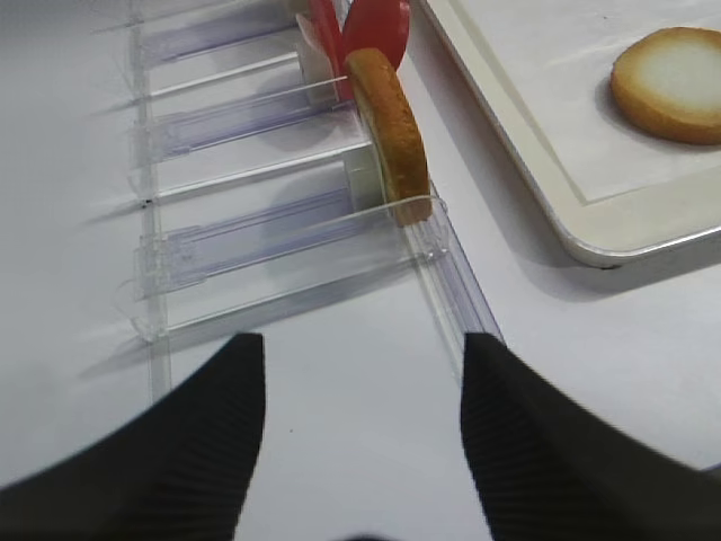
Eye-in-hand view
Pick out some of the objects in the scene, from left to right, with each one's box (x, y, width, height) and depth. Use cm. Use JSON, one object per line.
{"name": "clear acrylic rack", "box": [118, 0, 382, 360], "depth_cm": 37.0}
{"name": "red plastic object", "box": [309, 0, 44, 99], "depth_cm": 34.6}
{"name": "red plastic object", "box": [342, 0, 68, 69], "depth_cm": 36.1}
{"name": "round golden bun", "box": [346, 48, 85, 176], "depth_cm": 26.5}
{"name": "metal baking tray", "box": [422, 0, 299, 267], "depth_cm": 33.4}
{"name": "white parchment paper", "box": [460, 0, 261, 201], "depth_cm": 40.6}
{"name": "round golden bun", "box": [611, 27, 110, 118], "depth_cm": 35.7}

